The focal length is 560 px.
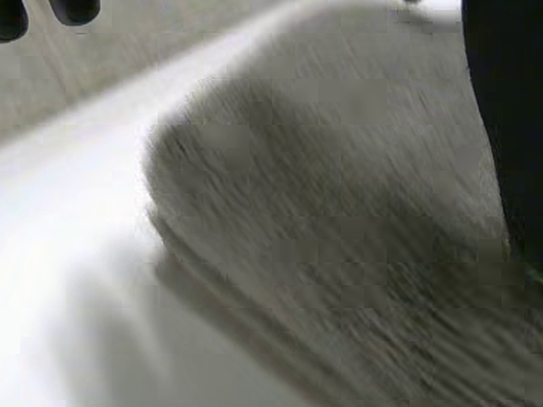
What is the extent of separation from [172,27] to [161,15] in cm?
2.0

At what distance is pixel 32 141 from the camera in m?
0.55

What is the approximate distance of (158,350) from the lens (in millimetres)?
208

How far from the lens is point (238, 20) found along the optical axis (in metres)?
0.70

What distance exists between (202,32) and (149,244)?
0.46m

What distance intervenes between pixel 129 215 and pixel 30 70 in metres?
0.36

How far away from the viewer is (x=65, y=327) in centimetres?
23.8

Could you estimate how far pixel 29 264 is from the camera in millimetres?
303

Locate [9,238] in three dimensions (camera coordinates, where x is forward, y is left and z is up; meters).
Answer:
(0.346, 0.165, -0.022)

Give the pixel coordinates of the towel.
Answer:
[364, 265]

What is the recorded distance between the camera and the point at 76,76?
61.6 centimetres

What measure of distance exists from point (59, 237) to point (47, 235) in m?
0.01

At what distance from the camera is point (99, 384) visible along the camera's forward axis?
0.20 metres

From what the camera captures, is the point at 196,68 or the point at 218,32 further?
the point at 218,32

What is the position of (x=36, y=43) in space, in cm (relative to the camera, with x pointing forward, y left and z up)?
(58.6, 25.0, 17.0)

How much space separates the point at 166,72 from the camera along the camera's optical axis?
0.61 m
